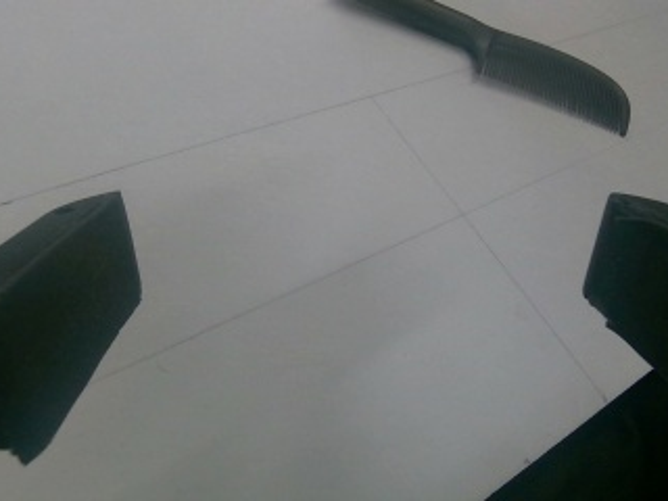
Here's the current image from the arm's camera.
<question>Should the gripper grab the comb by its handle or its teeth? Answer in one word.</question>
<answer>Handle</answer>
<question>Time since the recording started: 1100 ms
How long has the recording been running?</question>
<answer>1100 ms</answer>
<question>Taking depth into account, what's the distance between the comb near (525, 63) and the surface at (151, 353)?</question>
<answer>About 28.5 cm.</answer>
<question>Depth to the comb near (525, 63), please.</question>
<answer>About 29.9 cm.</answer>
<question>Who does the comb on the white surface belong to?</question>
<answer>I can't tell from the photo who owns the comb.</answer>
<question>Please tell me the depth of the surface at (504, 408) as seen from the camera.</question>
<answer>About 19.1 cm.</answer>
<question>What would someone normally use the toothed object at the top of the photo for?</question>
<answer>Combing hair</answer>
